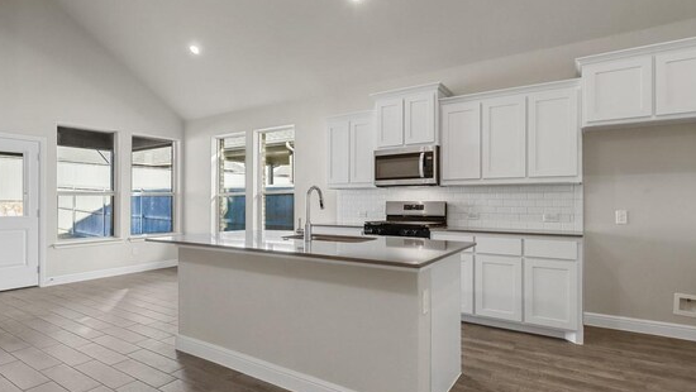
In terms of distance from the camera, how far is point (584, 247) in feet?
12.6

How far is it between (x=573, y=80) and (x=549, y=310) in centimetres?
210

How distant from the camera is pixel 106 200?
21.2ft

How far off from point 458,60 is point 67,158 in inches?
229

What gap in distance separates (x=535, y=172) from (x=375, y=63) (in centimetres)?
235

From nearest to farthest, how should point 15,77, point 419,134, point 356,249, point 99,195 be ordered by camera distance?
point 356,249 < point 419,134 < point 15,77 < point 99,195

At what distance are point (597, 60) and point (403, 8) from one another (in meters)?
1.88

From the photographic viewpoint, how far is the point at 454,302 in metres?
2.60

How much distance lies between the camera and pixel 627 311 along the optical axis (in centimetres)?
368

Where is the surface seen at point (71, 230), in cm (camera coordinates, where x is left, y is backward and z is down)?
(424, -598, 53)

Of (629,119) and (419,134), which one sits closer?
(629,119)

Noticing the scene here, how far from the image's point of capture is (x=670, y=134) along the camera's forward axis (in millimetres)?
3477

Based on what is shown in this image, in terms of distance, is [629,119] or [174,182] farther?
[174,182]

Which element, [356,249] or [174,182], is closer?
[356,249]

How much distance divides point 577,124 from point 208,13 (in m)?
4.34

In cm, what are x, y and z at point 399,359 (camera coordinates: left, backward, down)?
(-28, -212, 89)

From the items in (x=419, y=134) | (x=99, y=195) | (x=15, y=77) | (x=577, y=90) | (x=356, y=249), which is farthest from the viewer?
(x=99, y=195)

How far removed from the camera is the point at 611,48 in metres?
3.70

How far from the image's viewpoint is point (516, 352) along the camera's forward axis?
3.18 metres

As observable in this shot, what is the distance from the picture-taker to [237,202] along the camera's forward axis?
270 inches

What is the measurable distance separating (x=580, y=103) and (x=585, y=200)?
3.16ft

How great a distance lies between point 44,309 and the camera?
14.4ft

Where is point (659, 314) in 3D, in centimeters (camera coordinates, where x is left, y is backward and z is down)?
(-283, -355, 107)
